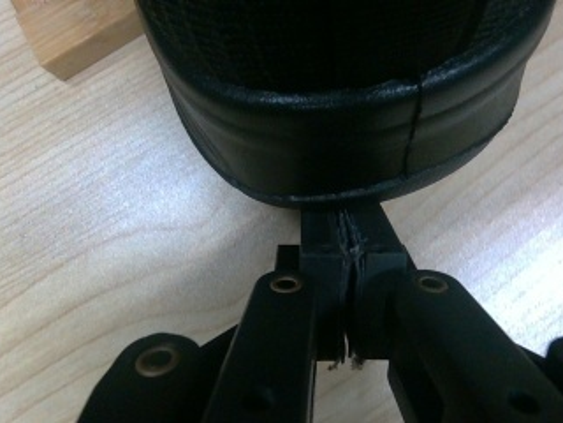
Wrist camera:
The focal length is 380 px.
Question: How far back from the lens is the rack located at (74,36)? [cm] Digits only.
Answer: 12.0

Question: Tell which is farther away: the spot at (482,173) or the spot at (430,275).
Answer: spot at (482,173)

Question: Can you tell how far the spot at (548,92) is from the camera? [cm] Digits only.
Answer: 10.9

Question: What's the depth of the spot at (11,363) in this frame? [cm] Digits only.
Answer: 12.0

Question: please estimate depth for the spot at (152,298)
[cm] Digits only.
Answer: 11.7

